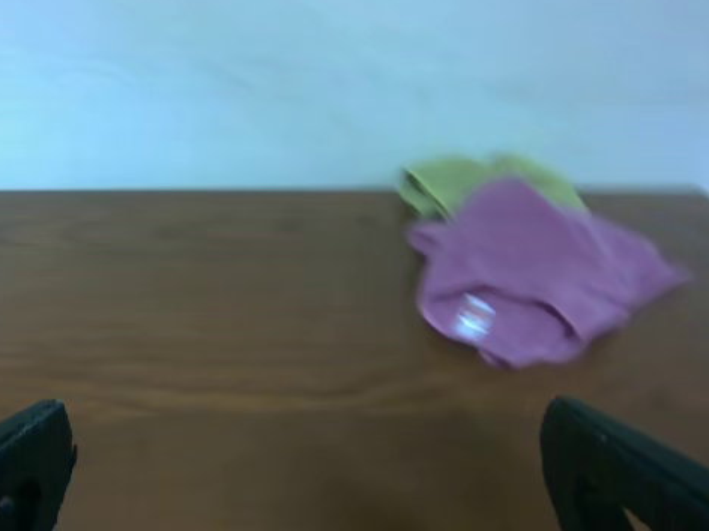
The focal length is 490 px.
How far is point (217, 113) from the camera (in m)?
0.585
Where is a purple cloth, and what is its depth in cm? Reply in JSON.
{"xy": [541, 275], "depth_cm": 38.4}
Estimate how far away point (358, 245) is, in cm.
51.5
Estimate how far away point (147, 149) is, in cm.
60.7
